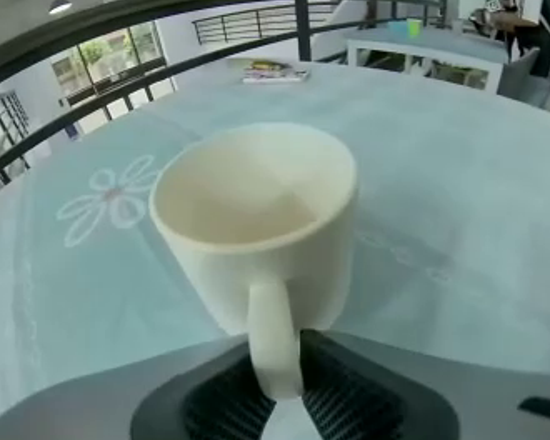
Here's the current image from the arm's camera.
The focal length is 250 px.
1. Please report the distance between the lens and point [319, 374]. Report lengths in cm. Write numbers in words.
eight centimetres
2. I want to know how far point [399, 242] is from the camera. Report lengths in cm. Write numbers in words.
seventeen centimetres
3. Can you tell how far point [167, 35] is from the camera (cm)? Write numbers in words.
four hundred eighty-two centimetres
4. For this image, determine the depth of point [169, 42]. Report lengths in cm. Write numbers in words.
four hundred ninety-three centimetres
